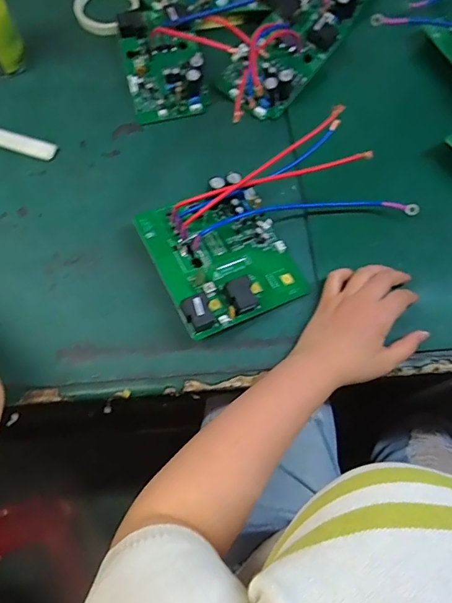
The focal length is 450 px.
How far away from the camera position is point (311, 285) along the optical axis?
0.487 m

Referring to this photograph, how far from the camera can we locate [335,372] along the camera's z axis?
0.411 m

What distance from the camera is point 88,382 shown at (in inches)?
17.96

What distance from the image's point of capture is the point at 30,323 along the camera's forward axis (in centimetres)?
47.8

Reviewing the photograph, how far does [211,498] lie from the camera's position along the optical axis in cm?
35.0

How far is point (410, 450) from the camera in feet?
2.326

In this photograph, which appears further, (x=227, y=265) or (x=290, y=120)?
(x=290, y=120)

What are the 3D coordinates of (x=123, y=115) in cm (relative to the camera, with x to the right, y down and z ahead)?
(-12.9, -23.5, 57.1)

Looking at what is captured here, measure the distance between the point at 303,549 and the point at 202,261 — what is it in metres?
0.309

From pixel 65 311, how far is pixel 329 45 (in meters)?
0.456

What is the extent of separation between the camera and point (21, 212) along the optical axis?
20.99 inches

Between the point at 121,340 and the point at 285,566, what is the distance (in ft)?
0.971

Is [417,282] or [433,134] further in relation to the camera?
[433,134]

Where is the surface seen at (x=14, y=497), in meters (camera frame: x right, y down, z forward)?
(-0.455, 0.422, 0.974)

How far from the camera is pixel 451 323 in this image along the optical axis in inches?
18.63

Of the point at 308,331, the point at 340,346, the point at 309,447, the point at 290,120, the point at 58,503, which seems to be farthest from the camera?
the point at 58,503

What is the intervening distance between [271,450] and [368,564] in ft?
0.589

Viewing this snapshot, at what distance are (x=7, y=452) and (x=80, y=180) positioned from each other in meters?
0.700

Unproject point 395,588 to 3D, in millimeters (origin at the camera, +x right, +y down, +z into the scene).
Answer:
(74, 125, 197)

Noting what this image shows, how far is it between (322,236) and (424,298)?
0.128 m

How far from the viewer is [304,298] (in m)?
0.483

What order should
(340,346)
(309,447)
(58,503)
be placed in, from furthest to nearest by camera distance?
(58,503) > (309,447) > (340,346)

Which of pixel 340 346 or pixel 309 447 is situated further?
pixel 309 447
